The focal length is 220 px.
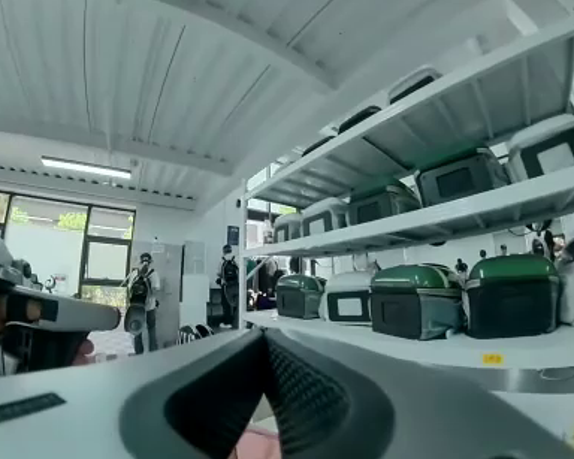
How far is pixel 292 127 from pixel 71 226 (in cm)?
429.6

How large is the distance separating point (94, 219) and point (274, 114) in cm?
392.8

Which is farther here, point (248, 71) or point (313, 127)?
point (313, 127)

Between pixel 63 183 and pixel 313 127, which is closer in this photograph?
pixel 313 127

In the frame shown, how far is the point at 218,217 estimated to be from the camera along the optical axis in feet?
15.627

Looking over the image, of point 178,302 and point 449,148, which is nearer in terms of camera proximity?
point 449,148

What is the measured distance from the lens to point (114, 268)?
11.782 ft

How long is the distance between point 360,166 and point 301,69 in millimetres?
870

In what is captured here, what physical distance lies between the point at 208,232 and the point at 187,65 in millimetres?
3485

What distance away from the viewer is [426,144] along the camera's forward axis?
0.985 meters

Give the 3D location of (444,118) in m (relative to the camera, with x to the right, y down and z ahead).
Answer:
(0.666, -0.451, 0.787)

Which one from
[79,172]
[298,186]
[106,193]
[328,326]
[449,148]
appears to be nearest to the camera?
[449,148]

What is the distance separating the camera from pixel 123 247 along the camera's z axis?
3763mm

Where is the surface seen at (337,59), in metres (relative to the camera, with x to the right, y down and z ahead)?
(0.423, -1.350, 1.522)

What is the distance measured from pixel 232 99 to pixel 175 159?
1240 mm

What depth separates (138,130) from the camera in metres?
2.190

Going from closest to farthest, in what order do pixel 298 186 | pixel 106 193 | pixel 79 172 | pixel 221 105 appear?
1. pixel 298 186
2. pixel 221 105
3. pixel 79 172
4. pixel 106 193

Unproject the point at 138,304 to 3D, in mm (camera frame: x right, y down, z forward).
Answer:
(-2040, 1064, 2676)

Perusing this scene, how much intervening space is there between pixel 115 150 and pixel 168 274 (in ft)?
7.655

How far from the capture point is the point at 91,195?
3.368 metres

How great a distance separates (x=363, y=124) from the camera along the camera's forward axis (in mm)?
854

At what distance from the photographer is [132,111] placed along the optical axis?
1866 millimetres

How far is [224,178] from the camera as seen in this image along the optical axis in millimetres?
3280
